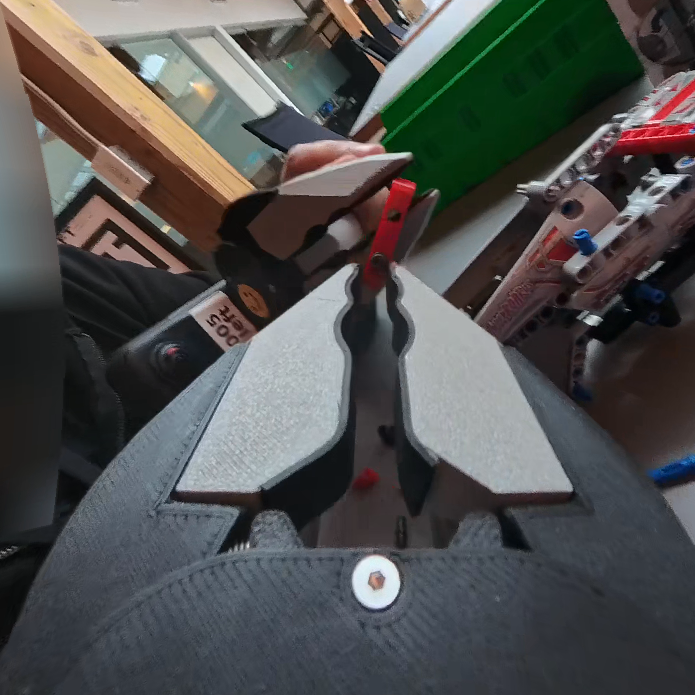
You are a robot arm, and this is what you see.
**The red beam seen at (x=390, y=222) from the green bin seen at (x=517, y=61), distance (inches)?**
11.5 inches

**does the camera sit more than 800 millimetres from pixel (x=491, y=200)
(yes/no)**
no

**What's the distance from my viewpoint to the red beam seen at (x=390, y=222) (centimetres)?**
13.5 centimetres

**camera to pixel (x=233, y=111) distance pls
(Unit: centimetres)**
428.0 centimetres

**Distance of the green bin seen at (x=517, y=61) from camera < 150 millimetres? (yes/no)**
no

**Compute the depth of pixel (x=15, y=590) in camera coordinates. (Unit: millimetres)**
262 millimetres

